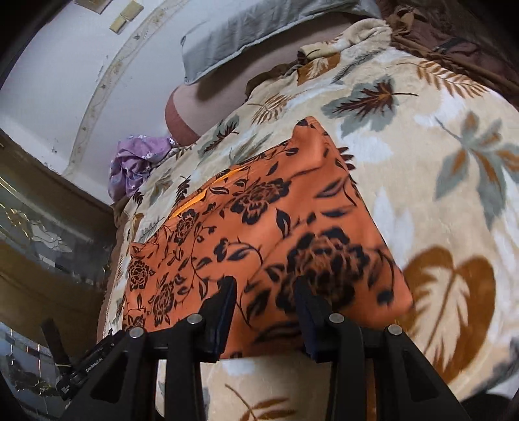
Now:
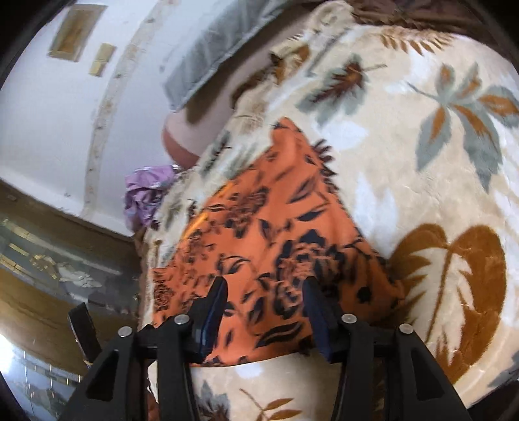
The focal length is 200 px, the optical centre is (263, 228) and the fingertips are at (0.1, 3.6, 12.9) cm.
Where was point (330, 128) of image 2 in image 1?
[355, 138]
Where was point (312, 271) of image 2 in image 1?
[330, 267]
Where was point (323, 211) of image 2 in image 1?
[350, 212]
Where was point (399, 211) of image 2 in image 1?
[414, 231]
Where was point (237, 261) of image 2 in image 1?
[242, 248]
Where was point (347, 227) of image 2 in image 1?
[373, 231]
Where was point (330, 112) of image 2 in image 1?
[357, 124]
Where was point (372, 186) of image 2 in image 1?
[392, 202]
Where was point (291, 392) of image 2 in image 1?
[287, 390]
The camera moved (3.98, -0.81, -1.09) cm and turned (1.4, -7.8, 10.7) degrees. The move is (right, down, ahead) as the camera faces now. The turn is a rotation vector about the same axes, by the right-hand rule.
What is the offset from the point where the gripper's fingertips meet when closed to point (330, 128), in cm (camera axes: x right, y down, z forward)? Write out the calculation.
Match in image 1: (355, 138)
Lens distortion: too large to triangulate
Estimated depth ≈ 21.5 cm
Right of the camera ≈ 8.3 cm
Down from the camera ≈ -12.4 cm
From the fingertips = (right, down, depth) − fingertips = (8.3, -12.4, 21.5) − (0.1, 3.6, 12.9) = (8.2, -16.0, 8.6) cm
Between the fingers? no
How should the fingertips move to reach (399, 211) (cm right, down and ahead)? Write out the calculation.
Match in image 1: (414, 231)
Lens distortion: too large to triangulate
Estimated depth ≈ 12.5 cm
Right of the camera ≈ 10.3 cm
Down from the camera ≈ -1.2 cm
From the fingertips = (right, down, depth) − fingertips = (10.3, -1.2, 12.5) − (0.1, 3.6, 12.9) = (10.2, -4.8, -0.4) cm
Between the fingers? no
